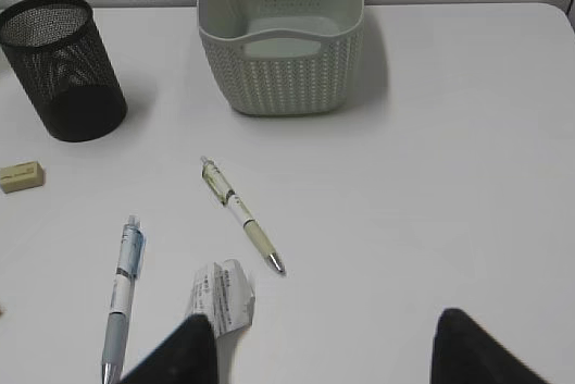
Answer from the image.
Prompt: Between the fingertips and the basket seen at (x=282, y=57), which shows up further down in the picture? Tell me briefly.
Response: The fingertips are further down in the picture.

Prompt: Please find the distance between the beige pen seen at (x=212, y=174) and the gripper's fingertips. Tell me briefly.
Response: Estimated at 0.364 meters.

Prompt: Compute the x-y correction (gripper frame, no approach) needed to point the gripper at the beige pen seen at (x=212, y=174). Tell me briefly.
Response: Move 0.092 meters to the left and 0.065 meters down.

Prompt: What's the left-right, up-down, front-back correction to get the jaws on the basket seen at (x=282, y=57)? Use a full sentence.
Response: Go 0.030 meters to the left, 0.028 meters up and 0.372 meters forward.

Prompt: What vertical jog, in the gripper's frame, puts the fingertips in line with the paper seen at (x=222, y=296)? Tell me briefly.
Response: The gripper should go 0.110 meters down.

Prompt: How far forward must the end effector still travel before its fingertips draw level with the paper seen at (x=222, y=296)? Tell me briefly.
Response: The paper: 0.215 meters.

